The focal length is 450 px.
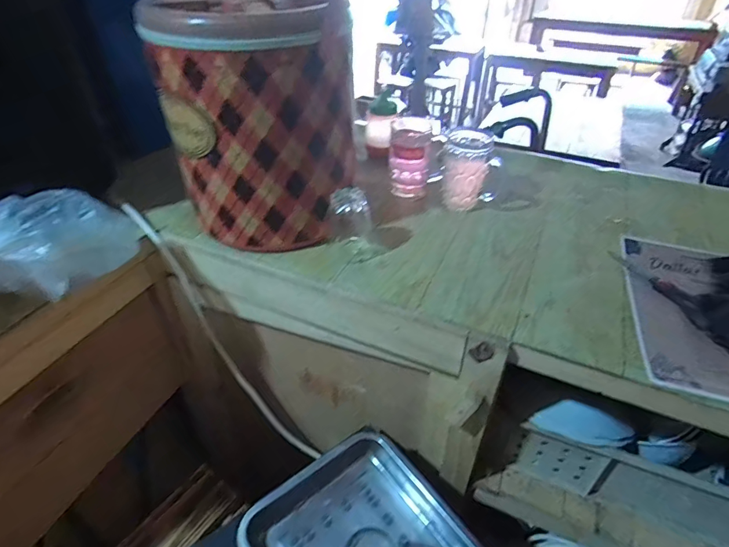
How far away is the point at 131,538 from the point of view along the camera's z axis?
768mm

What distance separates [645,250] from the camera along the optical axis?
0.706 metres

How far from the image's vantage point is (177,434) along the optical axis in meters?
0.994

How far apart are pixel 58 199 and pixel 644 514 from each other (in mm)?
970

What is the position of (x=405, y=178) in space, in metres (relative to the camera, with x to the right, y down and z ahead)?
(0.073, -0.168, 0.795)

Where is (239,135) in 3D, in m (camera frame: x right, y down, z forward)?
(-0.157, -0.174, 0.564)

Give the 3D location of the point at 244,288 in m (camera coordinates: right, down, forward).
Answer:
(-0.188, 0.023, 0.708)

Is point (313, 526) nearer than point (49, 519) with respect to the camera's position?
Yes

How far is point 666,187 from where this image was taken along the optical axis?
0.864 metres

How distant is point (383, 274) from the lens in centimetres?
64.1

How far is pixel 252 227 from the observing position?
0.655 metres

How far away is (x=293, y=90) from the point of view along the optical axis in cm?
54.3

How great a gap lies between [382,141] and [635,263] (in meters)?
0.490

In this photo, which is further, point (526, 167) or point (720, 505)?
point (526, 167)

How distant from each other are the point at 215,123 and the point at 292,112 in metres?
0.097

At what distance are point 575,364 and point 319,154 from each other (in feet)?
1.392

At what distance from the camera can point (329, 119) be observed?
0.600 meters

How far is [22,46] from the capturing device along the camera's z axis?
0.616 meters

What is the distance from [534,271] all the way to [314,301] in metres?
0.323

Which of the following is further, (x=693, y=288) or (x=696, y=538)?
(x=696, y=538)

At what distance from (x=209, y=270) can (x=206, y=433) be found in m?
0.491

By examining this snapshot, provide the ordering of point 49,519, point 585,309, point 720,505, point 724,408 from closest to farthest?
point 724,408
point 585,309
point 720,505
point 49,519

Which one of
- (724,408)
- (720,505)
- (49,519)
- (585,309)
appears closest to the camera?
(724,408)
